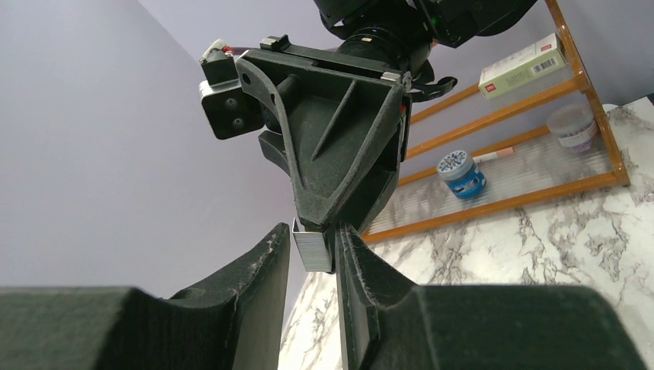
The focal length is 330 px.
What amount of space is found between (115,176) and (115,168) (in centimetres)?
1.6

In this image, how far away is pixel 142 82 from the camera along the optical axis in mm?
711

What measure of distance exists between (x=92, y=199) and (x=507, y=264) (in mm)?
684

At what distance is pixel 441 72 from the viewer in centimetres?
64.8

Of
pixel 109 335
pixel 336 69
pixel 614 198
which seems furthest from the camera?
pixel 614 198

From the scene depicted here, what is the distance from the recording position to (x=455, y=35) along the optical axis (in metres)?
0.228

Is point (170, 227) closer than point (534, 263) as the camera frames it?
No

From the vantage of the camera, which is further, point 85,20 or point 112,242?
point 85,20

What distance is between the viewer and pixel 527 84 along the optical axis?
499mm

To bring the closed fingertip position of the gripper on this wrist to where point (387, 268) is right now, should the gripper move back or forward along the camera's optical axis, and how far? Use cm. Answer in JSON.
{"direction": "back", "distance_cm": 5.6}

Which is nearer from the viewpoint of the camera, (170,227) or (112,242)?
(112,242)

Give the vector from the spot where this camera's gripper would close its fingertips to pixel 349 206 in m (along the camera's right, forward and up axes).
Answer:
(0.018, 0.031, 0.009)

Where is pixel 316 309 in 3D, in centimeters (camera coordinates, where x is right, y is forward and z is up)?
(-2.9, 71.7, -26.0)

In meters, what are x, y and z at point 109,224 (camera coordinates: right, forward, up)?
(-0.385, 0.577, -0.063)

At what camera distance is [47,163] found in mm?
545

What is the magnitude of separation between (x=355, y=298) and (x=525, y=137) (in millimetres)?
683

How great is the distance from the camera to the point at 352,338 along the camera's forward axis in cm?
7.4

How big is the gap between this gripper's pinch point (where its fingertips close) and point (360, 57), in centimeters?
12.2

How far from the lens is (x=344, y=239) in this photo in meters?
0.119

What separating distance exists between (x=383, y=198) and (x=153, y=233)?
22.25 inches

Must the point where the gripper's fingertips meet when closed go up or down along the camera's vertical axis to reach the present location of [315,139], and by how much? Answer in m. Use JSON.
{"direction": "up", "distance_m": 0.043}

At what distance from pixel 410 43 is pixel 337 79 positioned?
0.092m

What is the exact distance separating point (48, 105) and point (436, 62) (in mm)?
704

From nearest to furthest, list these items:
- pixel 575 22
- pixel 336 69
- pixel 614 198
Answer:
pixel 336 69, pixel 614 198, pixel 575 22

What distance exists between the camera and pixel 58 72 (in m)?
0.605

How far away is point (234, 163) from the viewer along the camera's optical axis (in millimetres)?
806

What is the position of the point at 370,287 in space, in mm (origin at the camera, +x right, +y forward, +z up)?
(9, 77, -23)
